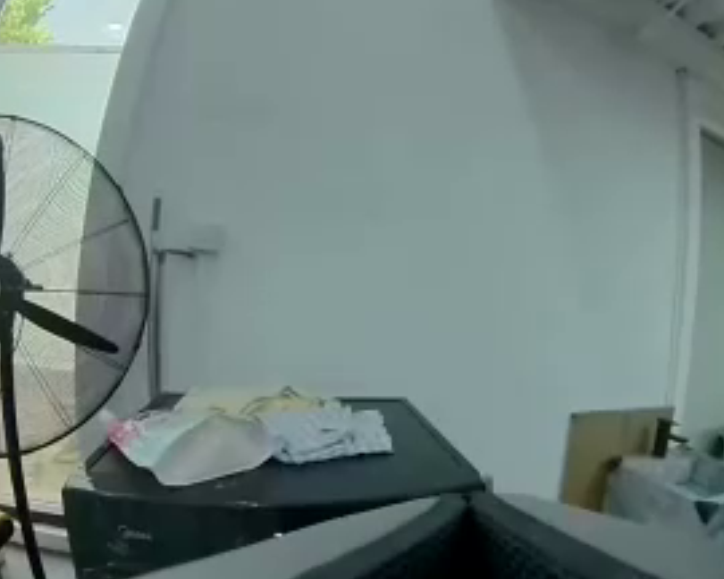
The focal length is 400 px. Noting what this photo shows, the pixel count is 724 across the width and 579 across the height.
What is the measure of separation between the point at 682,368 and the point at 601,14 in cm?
171.8

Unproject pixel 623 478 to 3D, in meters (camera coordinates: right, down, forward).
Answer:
(1.037, 0.786, 1.322)

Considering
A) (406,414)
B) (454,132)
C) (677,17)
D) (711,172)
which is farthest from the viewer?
(711,172)

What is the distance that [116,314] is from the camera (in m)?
0.983

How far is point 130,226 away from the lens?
98.9 cm

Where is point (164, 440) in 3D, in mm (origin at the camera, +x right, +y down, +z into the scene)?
(-259, 190, 497)

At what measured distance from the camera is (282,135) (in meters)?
1.191

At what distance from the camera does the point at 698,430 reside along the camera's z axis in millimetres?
1787

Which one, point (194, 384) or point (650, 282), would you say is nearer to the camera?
point (194, 384)

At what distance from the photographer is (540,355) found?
1.377 m

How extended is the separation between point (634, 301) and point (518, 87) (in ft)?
3.355

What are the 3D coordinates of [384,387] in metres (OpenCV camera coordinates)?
(0.067, 0.312, 1.269)

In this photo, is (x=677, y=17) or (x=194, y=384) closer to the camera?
(x=194, y=384)

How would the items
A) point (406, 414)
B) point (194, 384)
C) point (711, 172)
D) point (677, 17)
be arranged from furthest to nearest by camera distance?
point (711, 172) → point (677, 17) → point (194, 384) → point (406, 414)

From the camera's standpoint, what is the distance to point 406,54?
1253 mm

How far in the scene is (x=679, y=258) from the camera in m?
1.547

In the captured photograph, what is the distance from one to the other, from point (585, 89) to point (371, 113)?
3.058 feet

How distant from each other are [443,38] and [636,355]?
1516 mm

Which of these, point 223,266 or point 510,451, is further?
point 510,451

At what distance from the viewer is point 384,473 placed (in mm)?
563

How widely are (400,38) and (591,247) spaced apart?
1056 mm

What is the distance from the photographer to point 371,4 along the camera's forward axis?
48.26 inches

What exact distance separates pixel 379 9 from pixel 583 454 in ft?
6.080
